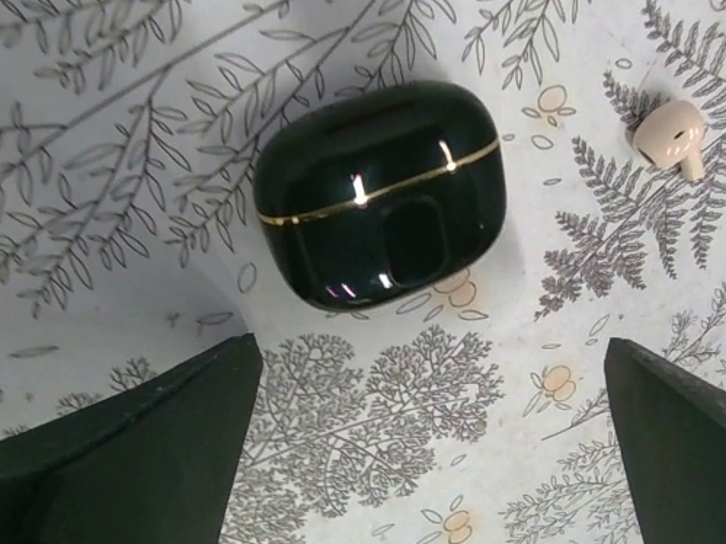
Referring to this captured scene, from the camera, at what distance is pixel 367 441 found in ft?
0.599

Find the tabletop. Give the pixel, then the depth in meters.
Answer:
(37, 32), 0.116 meters

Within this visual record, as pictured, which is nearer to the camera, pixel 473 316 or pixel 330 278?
pixel 330 278

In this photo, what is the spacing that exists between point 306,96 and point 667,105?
0.311ft

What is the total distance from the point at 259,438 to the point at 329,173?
82 mm

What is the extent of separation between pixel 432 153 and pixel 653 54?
0.078 m

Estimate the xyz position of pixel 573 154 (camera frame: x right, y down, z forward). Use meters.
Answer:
(0.056, -0.031, 0.161)

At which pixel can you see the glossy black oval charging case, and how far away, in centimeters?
[383, 192], 12.2 centimeters

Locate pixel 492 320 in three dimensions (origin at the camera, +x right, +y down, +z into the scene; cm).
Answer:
(3.8, 1.4, 17.8)

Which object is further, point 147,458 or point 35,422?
point 35,422

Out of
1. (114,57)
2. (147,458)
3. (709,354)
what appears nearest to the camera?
(147,458)

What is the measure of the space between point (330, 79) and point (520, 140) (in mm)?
51

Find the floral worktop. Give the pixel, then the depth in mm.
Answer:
(37, 90), 120 mm

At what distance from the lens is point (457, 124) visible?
0.125 m

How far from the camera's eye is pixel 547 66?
0.148 m

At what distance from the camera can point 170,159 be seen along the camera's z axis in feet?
0.431

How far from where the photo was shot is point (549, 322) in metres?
0.185

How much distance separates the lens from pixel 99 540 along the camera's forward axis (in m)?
0.086

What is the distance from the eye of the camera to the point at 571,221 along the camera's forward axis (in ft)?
0.559

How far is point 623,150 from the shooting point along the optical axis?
16.6 centimetres
